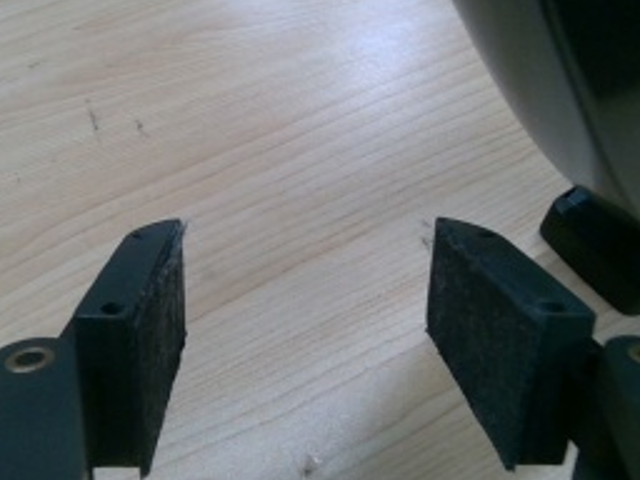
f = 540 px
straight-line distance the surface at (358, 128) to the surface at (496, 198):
69 millimeters
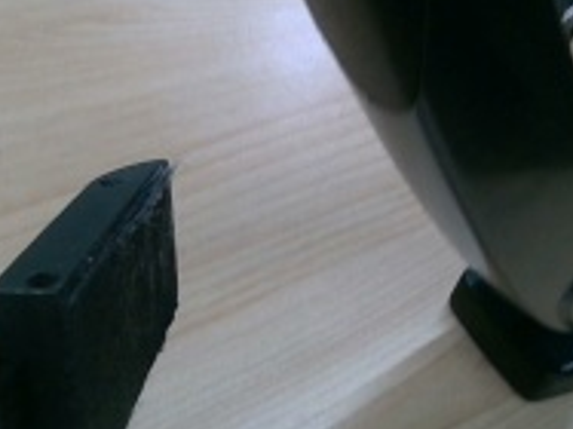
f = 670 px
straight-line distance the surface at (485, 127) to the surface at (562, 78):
13 millimeters
